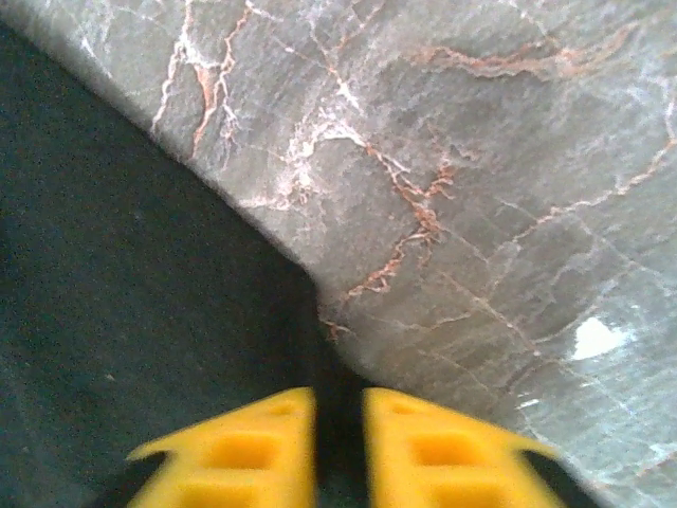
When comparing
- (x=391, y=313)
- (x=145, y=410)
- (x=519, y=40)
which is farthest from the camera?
(x=145, y=410)

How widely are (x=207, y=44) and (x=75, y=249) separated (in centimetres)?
5.8

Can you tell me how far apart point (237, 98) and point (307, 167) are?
0.061 feet

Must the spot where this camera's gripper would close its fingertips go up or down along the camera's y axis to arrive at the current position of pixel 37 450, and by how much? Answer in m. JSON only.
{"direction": "down", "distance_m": 0.028}

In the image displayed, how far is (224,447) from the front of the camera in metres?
0.069

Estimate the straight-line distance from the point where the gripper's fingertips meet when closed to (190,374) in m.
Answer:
0.038

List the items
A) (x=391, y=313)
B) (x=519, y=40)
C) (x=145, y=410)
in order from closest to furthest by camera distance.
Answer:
(x=519, y=40) → (x=391, y=313) → (x=145, y=410)

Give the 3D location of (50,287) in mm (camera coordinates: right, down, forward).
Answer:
(-74, 9, 103)

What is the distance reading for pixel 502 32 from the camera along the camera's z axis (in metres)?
0.064

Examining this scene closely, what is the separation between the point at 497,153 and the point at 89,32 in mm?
82

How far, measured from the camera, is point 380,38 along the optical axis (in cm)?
6.9

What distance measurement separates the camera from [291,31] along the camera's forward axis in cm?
7.2

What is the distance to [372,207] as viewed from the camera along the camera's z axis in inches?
3.07

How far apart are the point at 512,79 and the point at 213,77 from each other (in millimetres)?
53

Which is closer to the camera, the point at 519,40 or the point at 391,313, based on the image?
the point at 519,40

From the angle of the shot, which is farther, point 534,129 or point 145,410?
point 145,410

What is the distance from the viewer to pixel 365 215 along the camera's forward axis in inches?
3.11

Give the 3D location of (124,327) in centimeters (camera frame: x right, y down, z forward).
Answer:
(-5.3, 1.9, 10.1)

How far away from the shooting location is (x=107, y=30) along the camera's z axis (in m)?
0.080

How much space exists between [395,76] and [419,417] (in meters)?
0.060

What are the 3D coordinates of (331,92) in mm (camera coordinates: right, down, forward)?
(-2, -28, 73)

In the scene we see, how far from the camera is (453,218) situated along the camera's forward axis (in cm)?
7.5

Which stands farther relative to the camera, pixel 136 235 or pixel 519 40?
pixel 136 235

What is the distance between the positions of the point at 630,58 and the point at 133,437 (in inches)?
5.41

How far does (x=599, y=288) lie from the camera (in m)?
0.072

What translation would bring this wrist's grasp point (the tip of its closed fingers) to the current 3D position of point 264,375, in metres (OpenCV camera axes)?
(-0.018, -0.007, 0.000)

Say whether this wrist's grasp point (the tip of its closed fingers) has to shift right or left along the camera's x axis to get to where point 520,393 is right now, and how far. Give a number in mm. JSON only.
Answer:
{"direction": "right", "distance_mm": 35}
